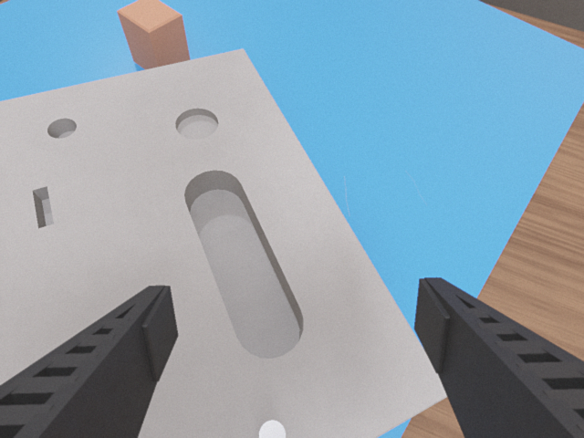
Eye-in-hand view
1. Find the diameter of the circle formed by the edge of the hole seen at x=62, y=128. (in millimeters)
About 13 mm.
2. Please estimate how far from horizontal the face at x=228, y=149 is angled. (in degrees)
About 0°.
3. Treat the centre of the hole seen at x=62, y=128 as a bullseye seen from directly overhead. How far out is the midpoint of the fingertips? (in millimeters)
About 144 mm.
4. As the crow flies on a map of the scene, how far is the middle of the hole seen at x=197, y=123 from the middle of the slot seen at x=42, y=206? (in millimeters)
About 77 mm.
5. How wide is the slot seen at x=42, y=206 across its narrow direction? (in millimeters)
About 6 mm.
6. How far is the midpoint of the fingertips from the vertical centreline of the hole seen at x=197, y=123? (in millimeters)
About 113 mm.
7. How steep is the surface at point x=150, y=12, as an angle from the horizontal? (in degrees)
About 0°.
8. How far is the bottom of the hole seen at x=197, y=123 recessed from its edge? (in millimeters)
About 5 mm.
